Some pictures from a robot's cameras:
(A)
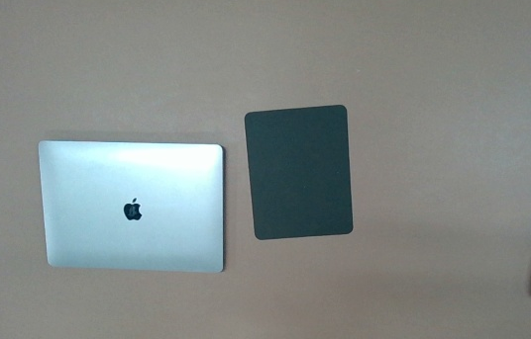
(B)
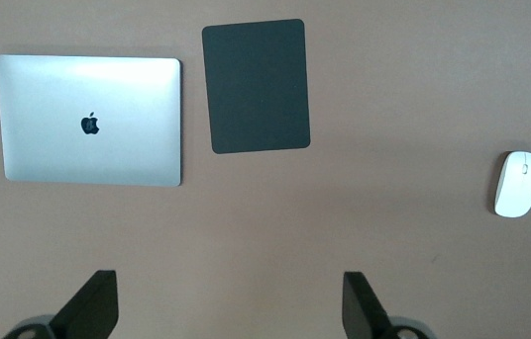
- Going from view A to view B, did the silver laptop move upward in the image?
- yes
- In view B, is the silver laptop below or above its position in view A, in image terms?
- above
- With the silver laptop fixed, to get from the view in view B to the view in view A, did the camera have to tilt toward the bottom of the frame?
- no
